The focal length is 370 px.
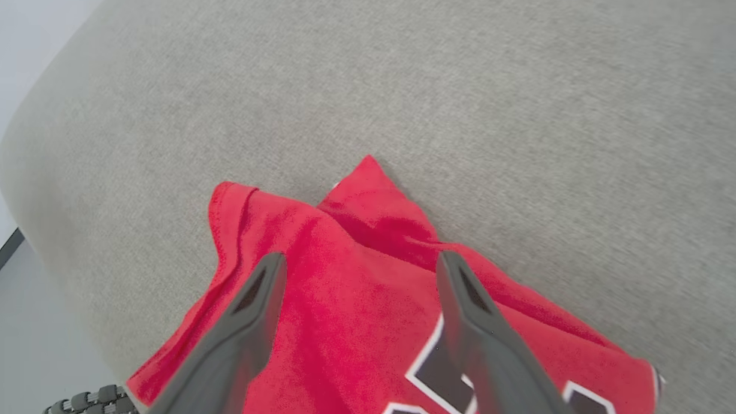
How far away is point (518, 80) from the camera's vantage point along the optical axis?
234 mm

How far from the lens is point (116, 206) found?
0.30 meters

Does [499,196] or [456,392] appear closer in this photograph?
[456,392]

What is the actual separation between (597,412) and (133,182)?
33.5cm

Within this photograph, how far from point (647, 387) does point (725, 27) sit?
0.729 feet

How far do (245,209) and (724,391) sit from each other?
230mm

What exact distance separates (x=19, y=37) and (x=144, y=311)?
0.57 meters

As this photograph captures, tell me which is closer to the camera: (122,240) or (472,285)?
(472,285)

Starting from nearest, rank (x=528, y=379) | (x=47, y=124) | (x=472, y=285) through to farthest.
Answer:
(x=528, y=379) → (x=472, y=285) → (x=47, y=124)

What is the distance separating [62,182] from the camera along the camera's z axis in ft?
1.10

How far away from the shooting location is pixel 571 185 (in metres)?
0.20

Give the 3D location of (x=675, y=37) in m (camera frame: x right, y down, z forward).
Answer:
(0.186, -0.103, 0.225)

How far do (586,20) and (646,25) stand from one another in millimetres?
34

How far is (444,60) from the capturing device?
0.25 m

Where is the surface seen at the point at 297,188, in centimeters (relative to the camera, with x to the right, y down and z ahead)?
(-4.7, -1.2, 24.8)

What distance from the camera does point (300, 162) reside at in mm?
254

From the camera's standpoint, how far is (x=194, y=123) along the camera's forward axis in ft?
0.97

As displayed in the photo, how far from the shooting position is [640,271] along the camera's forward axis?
0.605ft

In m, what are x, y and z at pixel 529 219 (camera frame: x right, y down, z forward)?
(0.086, 0.006, 0.204)

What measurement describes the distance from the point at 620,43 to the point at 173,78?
13.51 inches

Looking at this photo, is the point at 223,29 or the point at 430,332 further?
the point at 223,29

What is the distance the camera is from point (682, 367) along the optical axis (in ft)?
0.56

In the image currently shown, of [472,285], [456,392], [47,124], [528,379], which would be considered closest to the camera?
[528,379]
